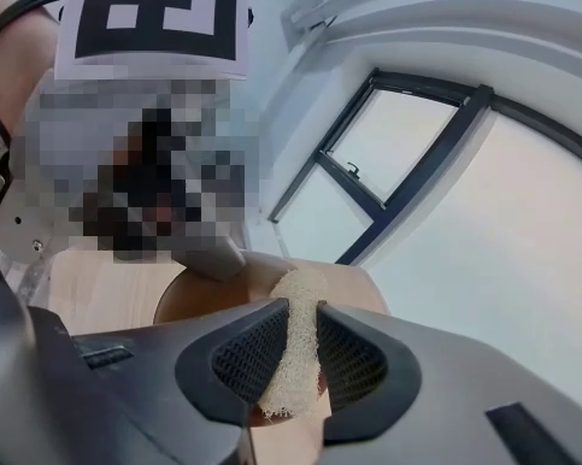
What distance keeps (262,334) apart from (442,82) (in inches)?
53.71

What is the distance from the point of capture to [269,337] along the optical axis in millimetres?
92

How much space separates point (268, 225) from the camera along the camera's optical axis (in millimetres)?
1775

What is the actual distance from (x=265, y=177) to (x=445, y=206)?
132.0cm

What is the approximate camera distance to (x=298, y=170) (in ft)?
5.08

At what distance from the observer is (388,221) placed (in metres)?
0.83

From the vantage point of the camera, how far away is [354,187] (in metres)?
1.09

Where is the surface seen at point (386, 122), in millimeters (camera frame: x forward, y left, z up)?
(998, -648, 742)

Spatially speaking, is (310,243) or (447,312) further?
(310,243)

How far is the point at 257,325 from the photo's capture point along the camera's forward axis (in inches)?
3.24

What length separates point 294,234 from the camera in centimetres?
157.0

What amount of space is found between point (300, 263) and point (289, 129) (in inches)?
51.85

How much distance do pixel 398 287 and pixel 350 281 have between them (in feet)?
1.57

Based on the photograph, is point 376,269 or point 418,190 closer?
point 418,190

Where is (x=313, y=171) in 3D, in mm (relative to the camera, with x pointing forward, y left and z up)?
(1526, -199, 535)

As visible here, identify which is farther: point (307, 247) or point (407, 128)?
point (307, 247)

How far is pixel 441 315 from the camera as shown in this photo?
2.061 feet

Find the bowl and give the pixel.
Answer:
[203,295]
